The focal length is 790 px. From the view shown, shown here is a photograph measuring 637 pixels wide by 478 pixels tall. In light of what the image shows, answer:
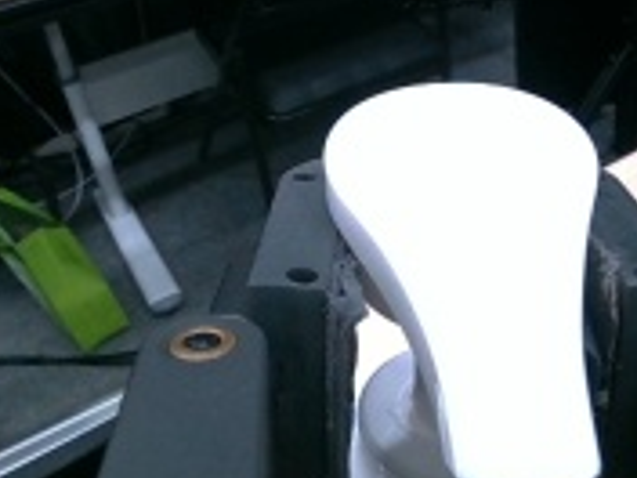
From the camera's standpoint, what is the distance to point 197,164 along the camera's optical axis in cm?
206.3

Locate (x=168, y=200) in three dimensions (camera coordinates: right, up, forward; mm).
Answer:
(-362, 96, 1947)

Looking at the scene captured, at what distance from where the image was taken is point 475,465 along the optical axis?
73mm

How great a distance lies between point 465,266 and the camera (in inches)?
3.23

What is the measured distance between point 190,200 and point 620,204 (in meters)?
1.872

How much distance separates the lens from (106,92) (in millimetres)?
1754

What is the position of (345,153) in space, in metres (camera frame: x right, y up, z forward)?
(0.003, 0.010, 0.093)

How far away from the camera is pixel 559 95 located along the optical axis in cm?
167.5

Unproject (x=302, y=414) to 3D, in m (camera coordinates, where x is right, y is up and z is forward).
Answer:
(-0.002, -0.018, 0.084)

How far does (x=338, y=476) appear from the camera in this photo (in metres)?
0.088

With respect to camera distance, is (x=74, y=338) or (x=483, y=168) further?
(x=74, y=338)

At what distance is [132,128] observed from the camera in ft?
7.135

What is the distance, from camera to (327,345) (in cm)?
8.2

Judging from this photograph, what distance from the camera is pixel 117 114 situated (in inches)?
70.74

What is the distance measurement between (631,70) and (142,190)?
1195 mm

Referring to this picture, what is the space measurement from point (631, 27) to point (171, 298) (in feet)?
3.593

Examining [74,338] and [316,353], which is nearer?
[316,353]

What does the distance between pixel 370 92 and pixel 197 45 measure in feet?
1.726
